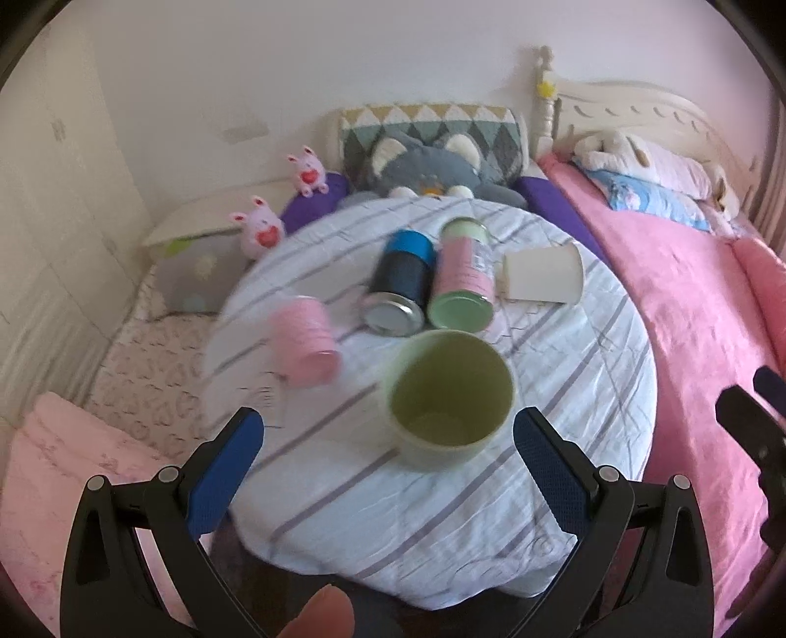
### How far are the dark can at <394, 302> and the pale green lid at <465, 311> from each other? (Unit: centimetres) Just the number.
6.9

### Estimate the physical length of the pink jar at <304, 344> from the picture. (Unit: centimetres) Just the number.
8.5

